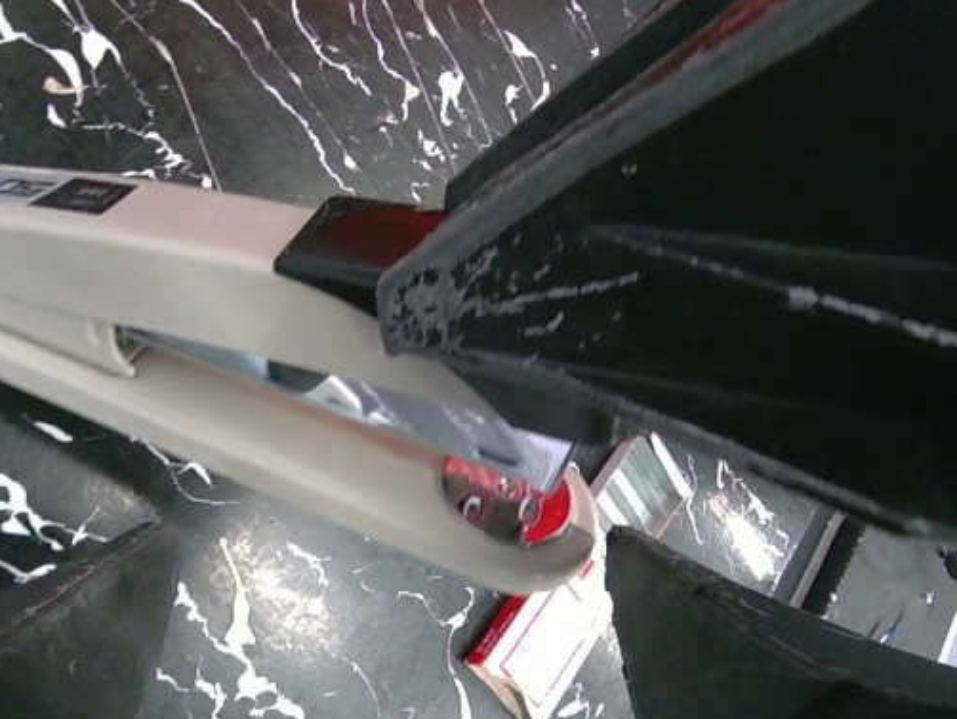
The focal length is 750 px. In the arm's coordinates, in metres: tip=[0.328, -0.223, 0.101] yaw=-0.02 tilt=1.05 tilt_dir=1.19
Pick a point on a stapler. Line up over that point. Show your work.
Stapler: pixel (149, 306)
Going straight down, the gripper lands at: (385, 542)
Offset right in the picture ≈ -0.046 m
Offset up in the picture ≈ 0.043 m
Picture right, in the arm's axes = (cos(yaw), sin(yaw)) = (cos(-0.02), sin(-0.02)) = (1.000, -0.020)
Picture up, in the arm's axes = (-sin(yaw), cos(yaw)) = (0.020, 1.000)
Move = offset right × picture right + offset up × picture up = -0.046 × (1.000, -0.020) + 0.043 × (0.020, 1.000) = (-0.045, 0.044) m
Goal = tip + move = (0.328, -0.223) + (-0.045, 0.044) = (0.283, -0.179) m
Distance to move = √((-0.045)² + 0.044²) = 0.063 m
Lined up already (within 0.02 m)? 0.063 ≥ 0.02, so no
